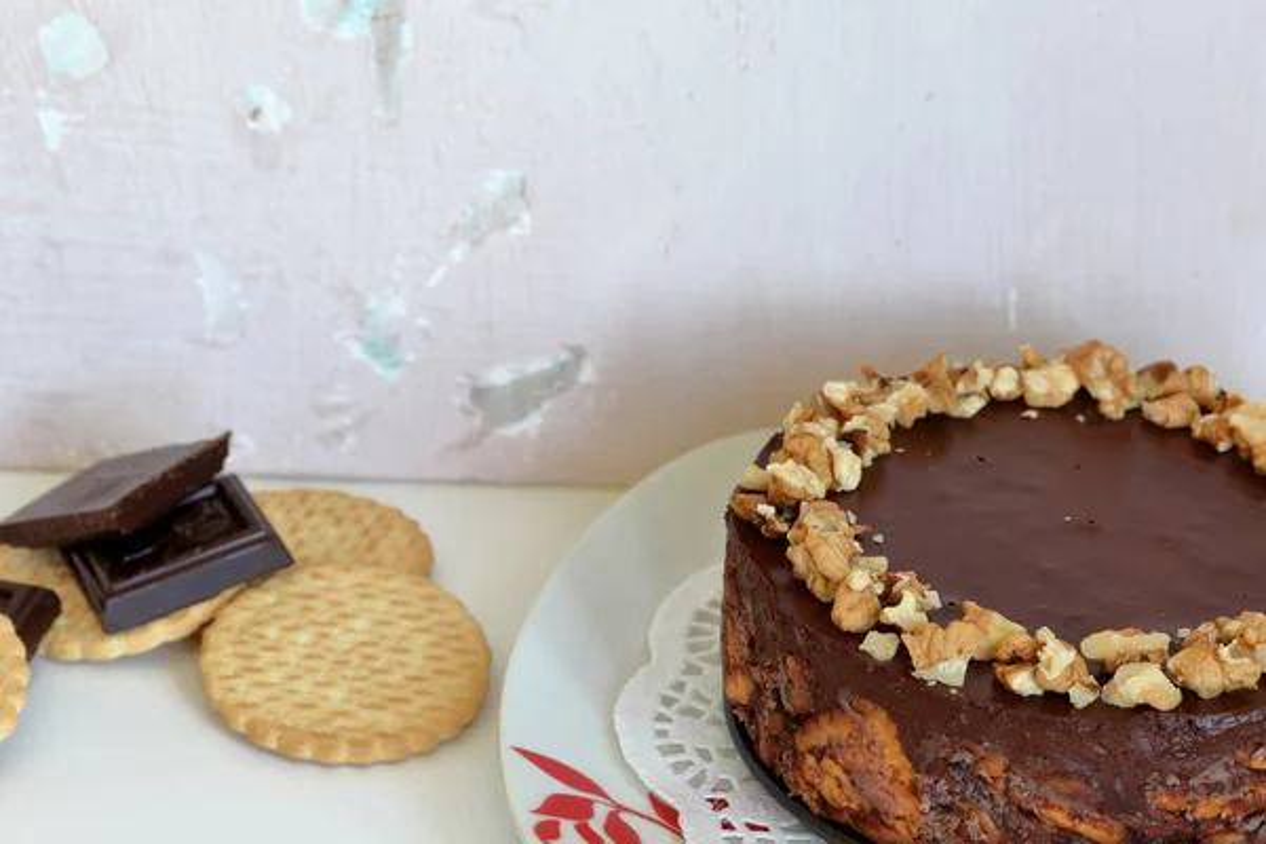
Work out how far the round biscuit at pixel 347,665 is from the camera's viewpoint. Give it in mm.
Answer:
Looking through the camera, the round biscuit at pixel 347,665 is about 549 mm away.
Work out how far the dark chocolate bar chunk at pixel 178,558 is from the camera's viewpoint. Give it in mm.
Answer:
Looking through the camera, the dark chocolate bar chunk at pixel 178,558 is about 562 mm away.
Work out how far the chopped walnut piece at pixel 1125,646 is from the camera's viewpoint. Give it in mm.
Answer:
Looking through the camera, the chopped walnut piece at pixel 1125,646 is about 459 mm away.
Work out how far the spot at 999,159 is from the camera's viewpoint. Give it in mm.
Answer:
Looking through the camera, the spot at 999,159 is about 576 mm away.
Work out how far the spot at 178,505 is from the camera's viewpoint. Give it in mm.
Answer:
Looking through the camera, the spot at 178,505 is about 579 mm away.
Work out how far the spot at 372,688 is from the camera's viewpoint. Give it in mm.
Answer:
Looking through the camera, the spot at 372,688 is about 542 mm away.
